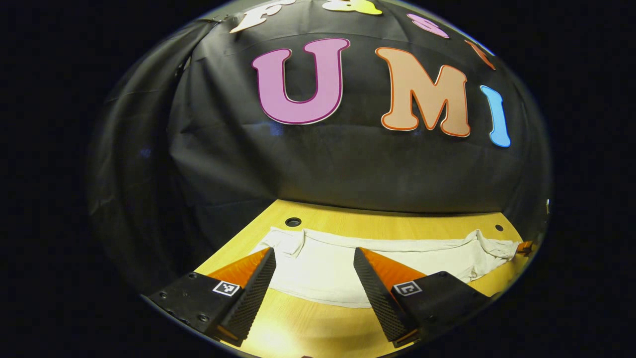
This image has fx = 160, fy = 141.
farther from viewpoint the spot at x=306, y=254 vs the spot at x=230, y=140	The spot at x=230, y=140.
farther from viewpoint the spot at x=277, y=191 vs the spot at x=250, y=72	The spot at x=277, y=191.
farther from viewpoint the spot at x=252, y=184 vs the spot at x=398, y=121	The spot at x=252, y=184.
